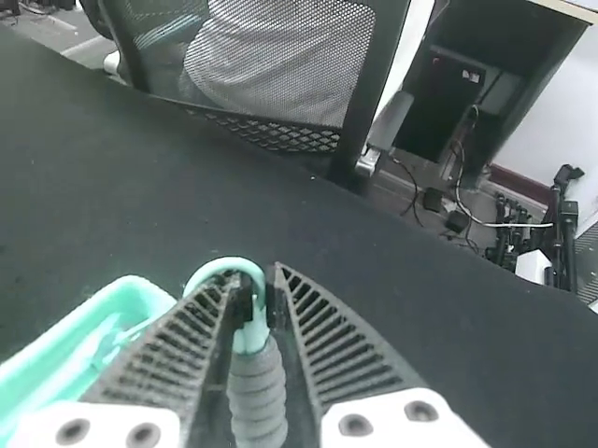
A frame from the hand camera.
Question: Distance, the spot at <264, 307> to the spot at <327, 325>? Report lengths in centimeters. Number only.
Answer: 3.4

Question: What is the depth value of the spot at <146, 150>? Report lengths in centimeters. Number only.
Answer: 39.6

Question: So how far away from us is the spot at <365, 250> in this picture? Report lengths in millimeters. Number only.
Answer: 369

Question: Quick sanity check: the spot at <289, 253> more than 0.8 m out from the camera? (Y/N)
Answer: N

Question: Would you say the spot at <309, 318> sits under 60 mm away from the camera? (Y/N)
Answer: N

